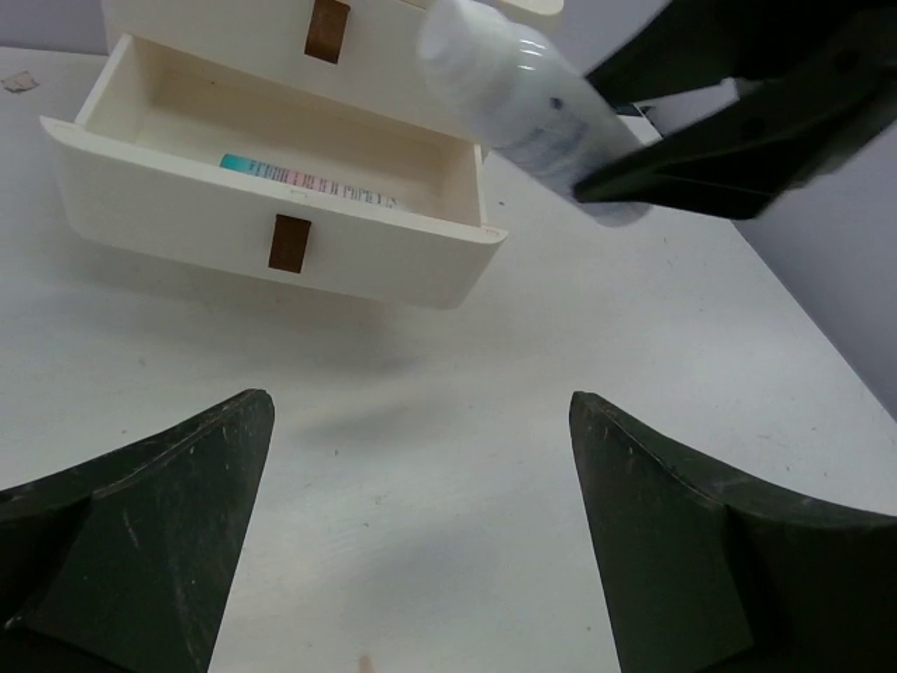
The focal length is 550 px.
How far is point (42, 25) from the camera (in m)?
0.495
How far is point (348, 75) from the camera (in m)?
0.354
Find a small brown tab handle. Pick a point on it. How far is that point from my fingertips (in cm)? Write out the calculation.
Where the fingertips would meet: at (418, 403), depth ≈ 14.9 cm
Small brown tab handle: at (290, 230), depth ≈ 32.4 cm
Forward = object depth - fingertip depth = 32.4 - 14.9 = 17.5 cm
Right of the fingertips ≈ -8.1 cm
Down from the fingertips ≈ -8.2 cm
Straight-line distance = sqrt(forward^2 + right^2 + down^2) = sqrt(17.5^2 + (-8.1)^2 + (-8.2)^2) = 21.0 cm
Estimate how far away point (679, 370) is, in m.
0.575
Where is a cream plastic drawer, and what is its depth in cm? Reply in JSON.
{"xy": [145, 185], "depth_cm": 30.1}
